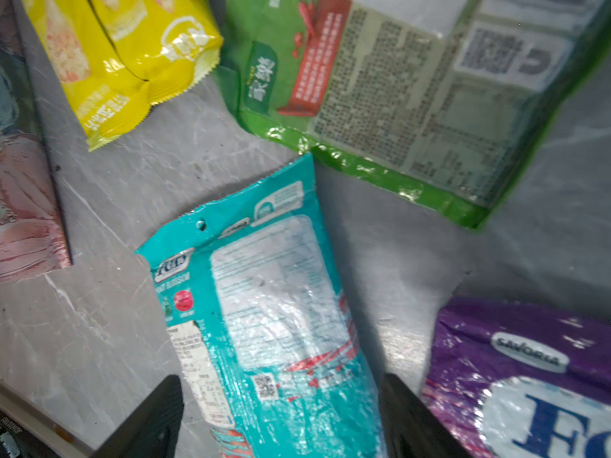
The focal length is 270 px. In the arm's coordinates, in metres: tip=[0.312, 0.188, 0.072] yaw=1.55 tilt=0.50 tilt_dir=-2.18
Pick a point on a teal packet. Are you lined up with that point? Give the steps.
Teal packet: pixel (271, 292)
Where the gripper would land: (309, 346)
Gap right in the image ≈ -0.018 m
Gap up in the image ≈ 0.021 m
Image right, in the arm's axes = (cos(yaw), sin(yaw)) = (cos(1.55), sin(1.55)) = (0.021, 1.000)
Image up, in the arm's axes = (-sin(yaw), cos(yaw)) = (-1.000, 0.021)
Move = gap right · image right + gap up · image up = -0.018 · (0.021, 1.000) + 0.021 · (-1.000, 0.021) = (-0.021, -0.018) m
Target = tip + move = (0.312, 0.188) + (-0.021, -0.018) = (0.291, 0.170) m
Length of the move = √((-0.021)² + (-0.018)²) = 0.028 m
Lined up (within 0.02 m)? 0.028 ≥ 0.02, so no
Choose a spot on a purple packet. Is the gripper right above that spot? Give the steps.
Purple packet: pixel (530, 376)
Where the gripper would land: (309, 346)
Gap right in the image ≈ 0.083 m
Gap up in the image ≈ 0.000 m
Image right, in the arm's axes = (cos(yaw), sin(yaw)) = (cos(1.55), sin(1.55)) = (0.021, 1.000)
Image up, in the arm's axes = (-sin(yaw), cos(yaw)) = (-1.000, 0.021)
Move = gap right · image right + gap up · image up = 0.083 · (0.021, 1.000) + 0.000 · (-1.000, 0.021) = (0.002, 0.083) m
Target = tip + move = (0.312, 0.188) + (0.002, 0.083) = (0.314, 0.271) m
Length of the move = √(0.002² + 0.083²) = 0.083 m
Lined up (within 0.02 m)? 0.083 ≥ 0.02, so no
